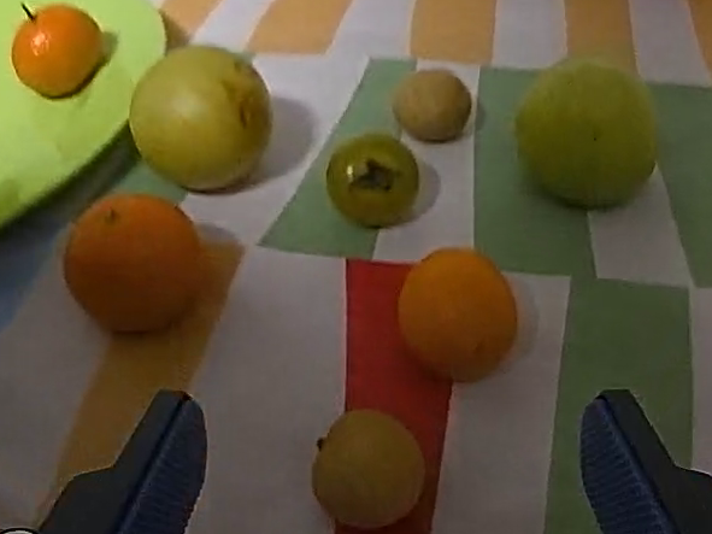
Query: After setting the jaws for the small yellow fruit seen at 366,468 and then reaching for the green apple seen at 583,131, is the jaw gap too wide or too narrow?
Result: Too narrow
Query: Suppose the image is mirrored top-to-bottom; is the tan fruit seen at 430,105 then positioned lower in it than the small yellow fruit seen at 366,468?
Result: Yes
Query: If you guide a person sharing the camera's view toward the green apple seen at 583,131 by clock directions, with 12 straight ahead, is it closer to 3 o'clock or 9 o'clock?
Result: 3 o'clock
Query: Tearing strips off a print of this image starting at its top, which of the small yellow fruit seen at 366,468 or the green apple seen at 583,131 is torn away first?
Result: The green apple
Query: Which direction, right or left, is a sideways-moving arm going if it passes over the green apple seen at 583,131 before the tan fruit seen at 430,105?
Result: Left
